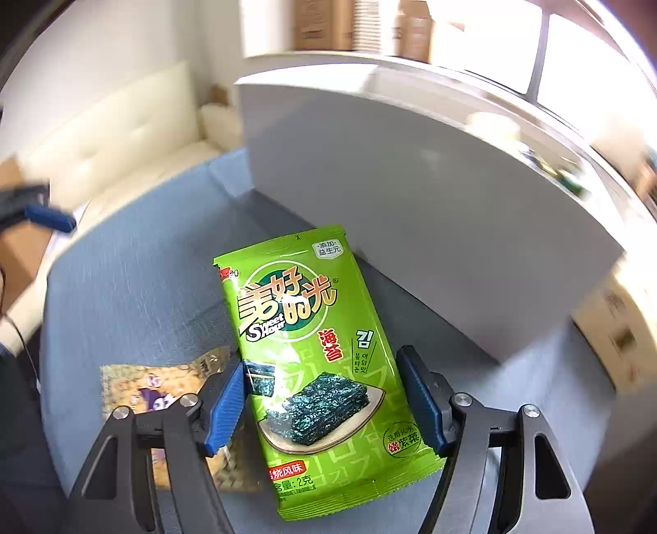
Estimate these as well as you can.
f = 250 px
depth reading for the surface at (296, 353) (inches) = 4.3
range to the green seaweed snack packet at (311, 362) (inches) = 4.2
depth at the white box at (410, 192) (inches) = 4.6
